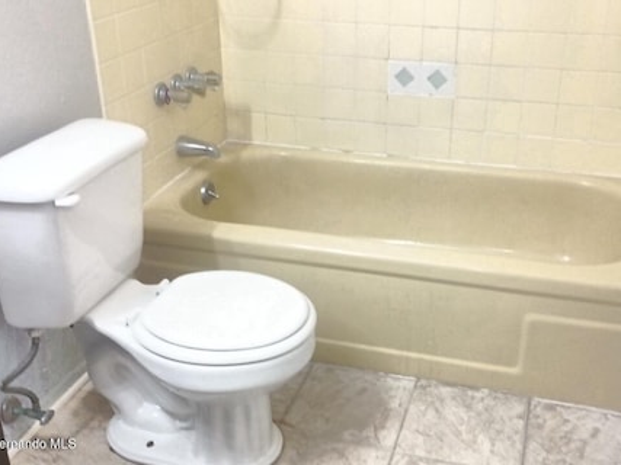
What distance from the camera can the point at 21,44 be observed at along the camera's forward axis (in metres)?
1.75

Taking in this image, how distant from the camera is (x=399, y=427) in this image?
201 cm

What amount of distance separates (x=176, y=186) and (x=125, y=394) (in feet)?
2.43

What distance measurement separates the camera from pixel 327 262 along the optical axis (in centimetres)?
211

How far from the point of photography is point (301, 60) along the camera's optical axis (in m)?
2.63

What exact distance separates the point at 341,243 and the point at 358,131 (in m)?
0.68

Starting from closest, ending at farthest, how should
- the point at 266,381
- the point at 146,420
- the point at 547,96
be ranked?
the point at 266,381 < the point at 146,420 < the point at 547,96

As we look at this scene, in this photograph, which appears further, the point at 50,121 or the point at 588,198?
the point at 588,198

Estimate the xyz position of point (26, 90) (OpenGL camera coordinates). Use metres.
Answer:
(-0.65, 0.33, -1.79)

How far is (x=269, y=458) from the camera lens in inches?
74.6

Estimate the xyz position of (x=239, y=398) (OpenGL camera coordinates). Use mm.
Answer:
(-157, -368, -1701)

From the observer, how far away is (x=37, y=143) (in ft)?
5.67

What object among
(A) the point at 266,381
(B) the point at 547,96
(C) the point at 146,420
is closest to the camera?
(A) the point at 266,381

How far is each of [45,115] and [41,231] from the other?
0.40 meters

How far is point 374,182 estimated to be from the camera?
2663 mm

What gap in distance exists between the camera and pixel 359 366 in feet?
7.37

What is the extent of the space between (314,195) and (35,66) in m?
1.16

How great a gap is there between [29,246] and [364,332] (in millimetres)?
968

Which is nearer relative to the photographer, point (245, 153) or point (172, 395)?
point (172, 395)

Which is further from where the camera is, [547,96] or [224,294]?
[547,96]

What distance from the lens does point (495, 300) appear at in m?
2.01

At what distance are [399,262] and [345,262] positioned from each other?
151 mm

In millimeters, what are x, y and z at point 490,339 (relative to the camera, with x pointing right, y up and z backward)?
(491, -291, -2070)
